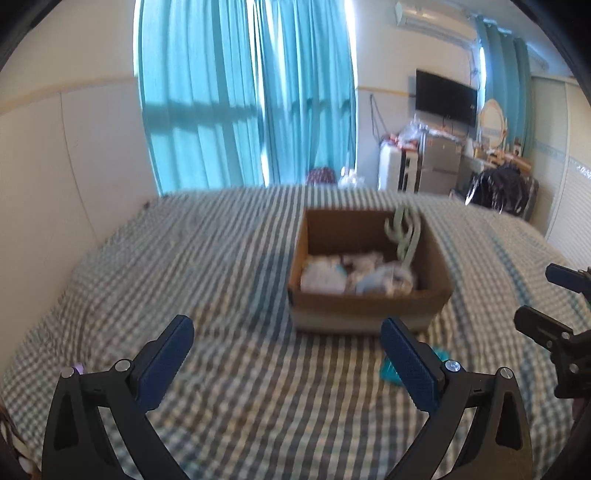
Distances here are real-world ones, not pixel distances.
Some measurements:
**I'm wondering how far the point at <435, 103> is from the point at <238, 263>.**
2318 mm

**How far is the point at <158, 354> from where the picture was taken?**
70 mm

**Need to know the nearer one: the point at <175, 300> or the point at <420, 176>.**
The point at <175, 300>

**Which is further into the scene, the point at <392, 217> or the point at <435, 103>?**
The point at <435, 103>

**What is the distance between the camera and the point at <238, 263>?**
421 mm

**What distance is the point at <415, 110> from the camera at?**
1587 mm

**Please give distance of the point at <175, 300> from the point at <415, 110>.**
2358 mm

